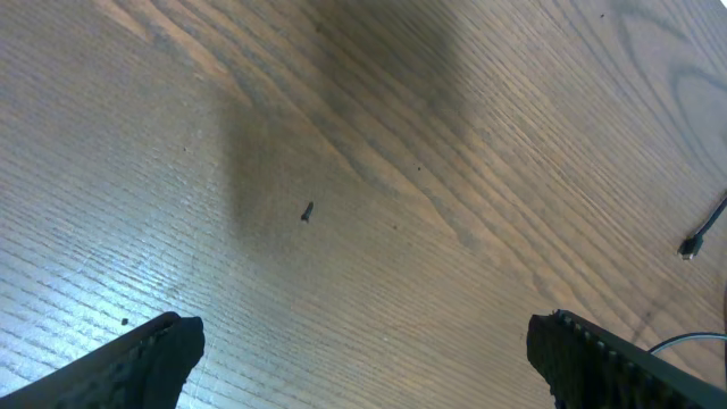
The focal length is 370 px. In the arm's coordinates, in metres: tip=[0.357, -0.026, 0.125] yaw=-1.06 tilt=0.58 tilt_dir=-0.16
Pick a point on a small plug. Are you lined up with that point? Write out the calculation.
Small plug: at (690, 245)
Spot straight below the gripper: (280, 259)
Gap right in the image ≈ 0.387 m
Gap up in the image ≈ -0.006 m (measured parallel to the ground, though from here the point appears above the landing spot)
Image right, in the arm's axes = (cos(yaw), sin(yaw)) = (cos(-1.06), sin(-1.06)) = (0.489, -0.872)
Image up, in the arm's axes = (-sin(yaw), cos(yaw)) = (0.872, 0.489)
Move = gap right × image right + gap up × image up = 0.387 × (0.489, -0.872) + (-0.006) × (0.872, 0.489) = (0.184, -0.340) m
New position = tip + move = (0.357, -0.026) + (0.184, -0.340) = (0.541, -0.366) m
Length of the move = √(0.184² + (-0.340)²) = 0.387 m
Lined up (within 0.02 m)? 0.387 ≥ 0.02, so no
